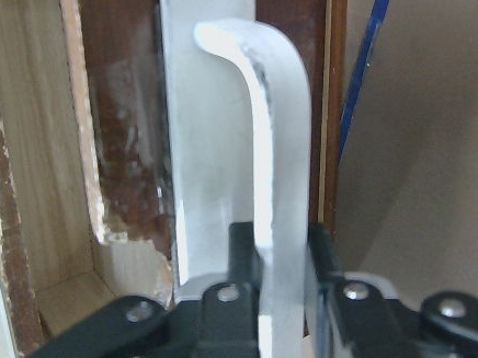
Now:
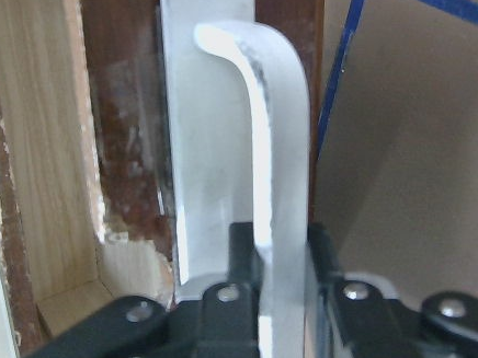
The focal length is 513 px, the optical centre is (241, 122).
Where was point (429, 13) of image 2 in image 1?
[468, 0]
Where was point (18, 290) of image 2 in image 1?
[21, 308]
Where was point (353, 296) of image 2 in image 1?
on the gripper
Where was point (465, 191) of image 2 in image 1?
out of view
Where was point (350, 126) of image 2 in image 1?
[376, 124]
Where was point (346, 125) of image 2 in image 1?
[372, 123]
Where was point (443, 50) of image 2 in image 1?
out of view
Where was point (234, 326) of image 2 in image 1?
on the gripper
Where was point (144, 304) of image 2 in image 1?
on the gripper
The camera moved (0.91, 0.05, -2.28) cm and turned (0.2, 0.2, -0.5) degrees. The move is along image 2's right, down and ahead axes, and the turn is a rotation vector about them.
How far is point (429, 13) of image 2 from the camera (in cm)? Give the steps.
Match in image 1: (468, 0)
Lens distortion: small
Corrected for the turn = (468, 0) rotated by (-0.2, -0.2, 0.5) degrees = (467, 4)
Disparity in x = 467 - 429 = 38 px
Pixels from centre = 467 - 241 = 226 px
Depth = (focal length · move right - pixels from centre · move ahead) / disparity = (513 · 0.91 - 226 · (-2.28)) / 38 = (466.83 - (-515.28)) / 38 = 982.11 / 38 = 25.8 cm
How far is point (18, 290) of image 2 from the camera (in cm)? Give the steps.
Match in image 1: (21, 308)
Lens distortion: small
Corrected for the turn = (21, 308) rotated by (-0.2, -0.2, 0.5) degrees = (17, 308)
Disparity in y = 308 - 290 = 18 px
Pixels from centre = 308 - 122 = 186 px
Depth = (focal length · move down - pixels from centre · move ahead) / disparity = (513 · 0.05 - 186 · (-2.28)) / 18 = (25.65 - (-424.08)) / 18 = 449.73 / 18 = 25.0 cm
